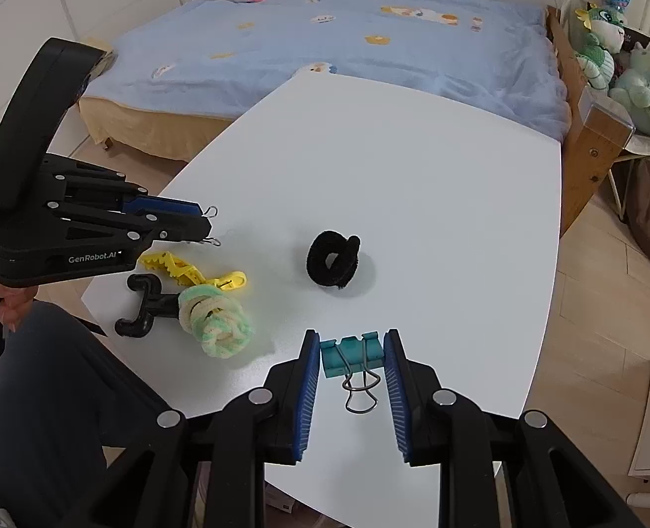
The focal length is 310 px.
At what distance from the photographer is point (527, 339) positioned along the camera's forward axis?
0.156m

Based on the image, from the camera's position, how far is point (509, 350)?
0.510 feet

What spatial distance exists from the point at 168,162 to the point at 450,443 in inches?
51.43

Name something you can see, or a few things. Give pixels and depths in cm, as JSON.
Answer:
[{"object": "black scrunchie", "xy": [334, 263], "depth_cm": 18.2}, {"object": "teal binder clip", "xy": [351, 355], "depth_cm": 11.8}, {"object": "yellow clothes peg", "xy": [190, 275], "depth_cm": 20.0}]

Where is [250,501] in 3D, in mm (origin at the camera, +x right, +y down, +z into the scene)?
(-16, 47, 46)

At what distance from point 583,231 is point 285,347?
995mm

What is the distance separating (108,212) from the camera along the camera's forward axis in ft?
0.434

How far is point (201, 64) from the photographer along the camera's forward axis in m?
0.576

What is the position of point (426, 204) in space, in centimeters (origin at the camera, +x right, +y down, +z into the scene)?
(7.6, -4.5, 21.7)

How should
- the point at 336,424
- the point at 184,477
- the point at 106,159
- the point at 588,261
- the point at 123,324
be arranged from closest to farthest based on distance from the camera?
the point at 184,477 < the point at 336,424 < the point at 123,324 < the point at 588,261 < the point at 106,159

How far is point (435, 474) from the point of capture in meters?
0.128

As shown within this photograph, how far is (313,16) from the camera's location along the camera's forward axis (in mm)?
770

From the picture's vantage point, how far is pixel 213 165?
0.902ft

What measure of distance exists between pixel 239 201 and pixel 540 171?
273 mm

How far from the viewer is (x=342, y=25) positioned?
680 millimetres

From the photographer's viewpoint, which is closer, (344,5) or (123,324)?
(123,324)

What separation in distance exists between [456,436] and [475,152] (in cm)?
25.5

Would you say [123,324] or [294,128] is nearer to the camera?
[123,324]
